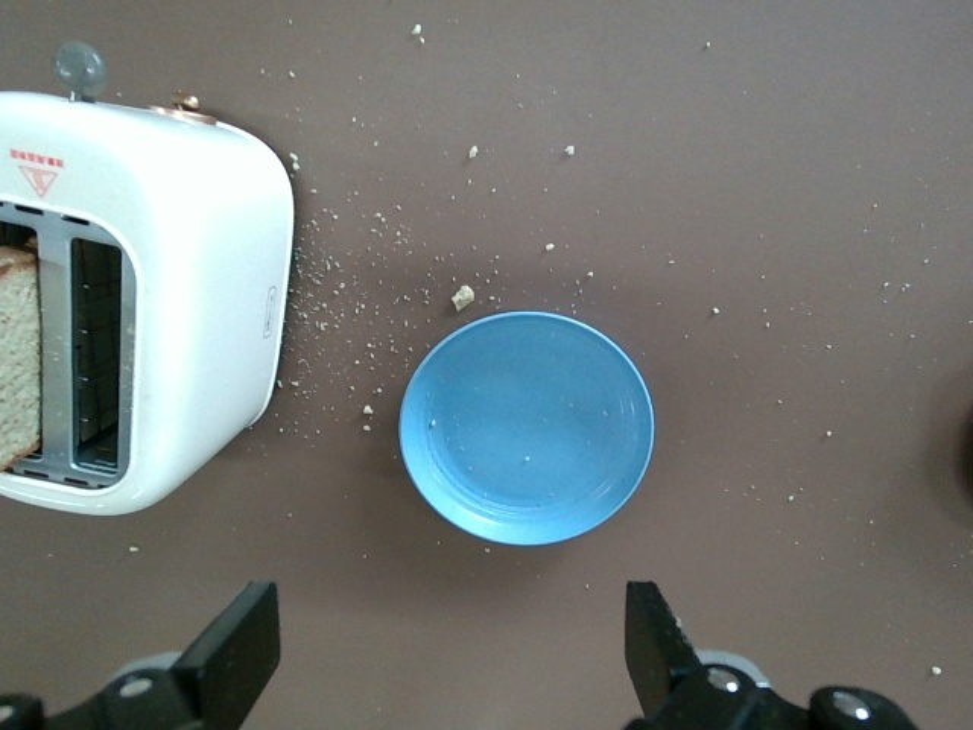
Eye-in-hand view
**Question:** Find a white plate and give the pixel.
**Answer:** This image doesn't seem to have a white plate in it.

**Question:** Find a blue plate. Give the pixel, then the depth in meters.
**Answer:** <526, 428>, 0.474 metres

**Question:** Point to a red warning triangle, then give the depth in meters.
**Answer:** <35, 177>, 0.271 metres

